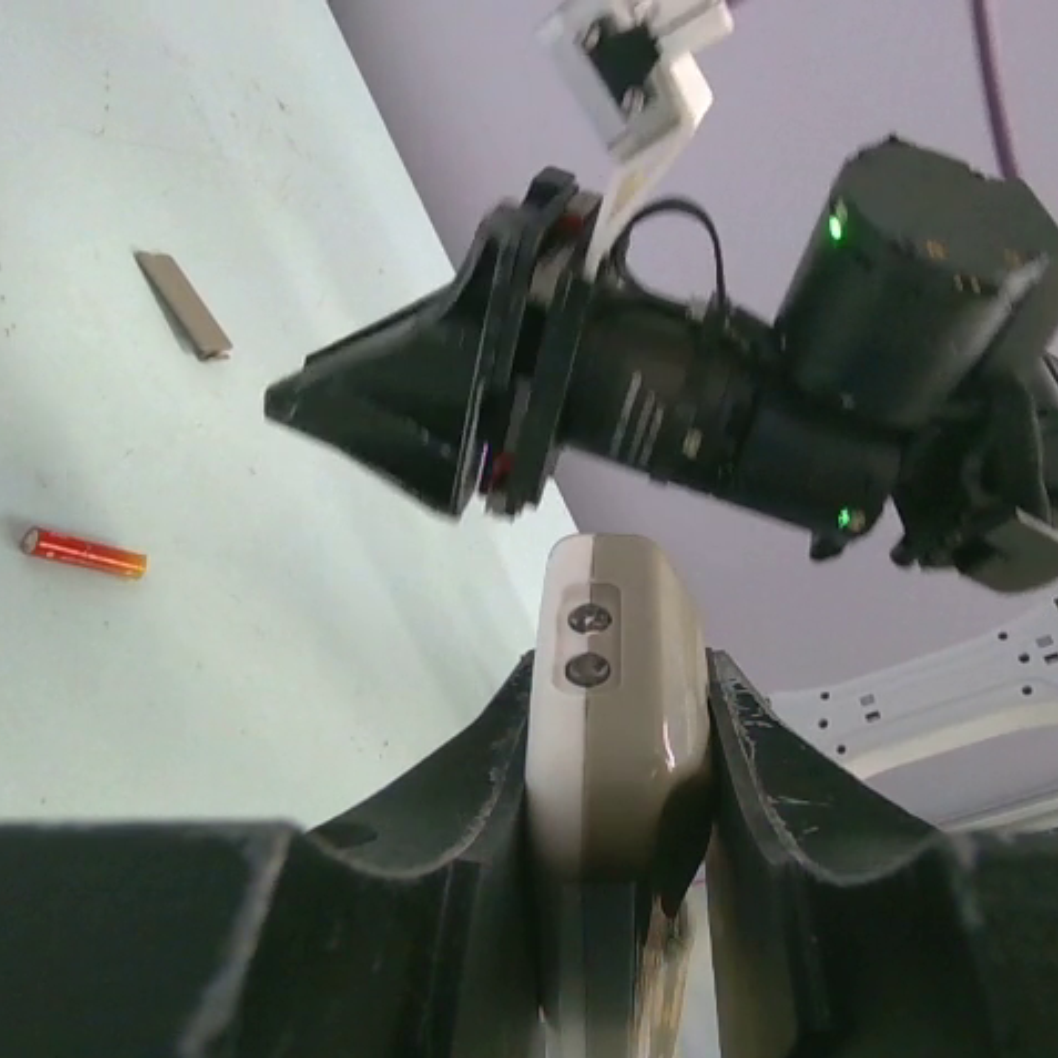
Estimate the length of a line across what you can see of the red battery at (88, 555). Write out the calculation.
Physical size ≈ 4.3 cm
Endpoints: (24, 539), (144, 569)
Size in pixels = √((144 − 24)² + (569 − 539)²) = 124 px
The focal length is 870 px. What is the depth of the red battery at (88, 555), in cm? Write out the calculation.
Distance from the camera = focal length × physical size / size in pixels = 870 × 4.3 / 124 = 30.2 cm
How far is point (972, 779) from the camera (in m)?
0.844
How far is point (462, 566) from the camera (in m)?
0.587
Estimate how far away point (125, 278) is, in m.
0.399
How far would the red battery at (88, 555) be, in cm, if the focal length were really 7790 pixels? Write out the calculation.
Distance from the camera = focal length × physical size / size in pixels = 7790 × 4.3 / 124 = 270.1 cm
